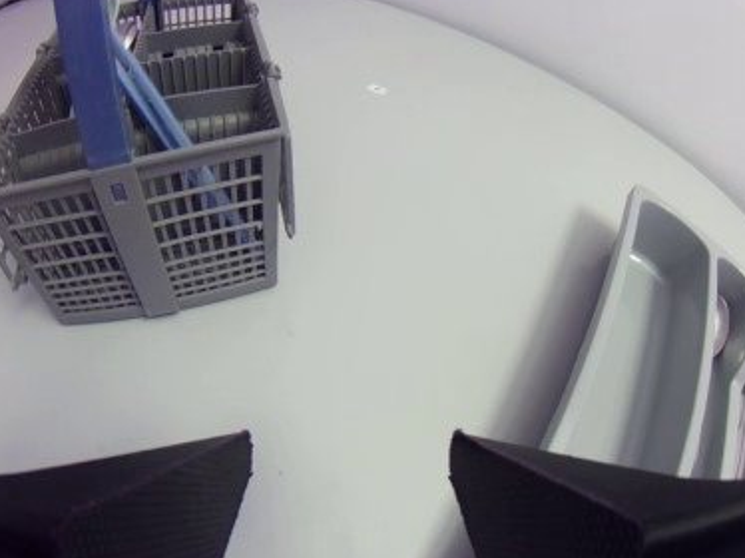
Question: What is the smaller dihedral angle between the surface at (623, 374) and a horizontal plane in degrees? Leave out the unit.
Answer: 1

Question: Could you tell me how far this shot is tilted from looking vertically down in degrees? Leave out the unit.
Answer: 38

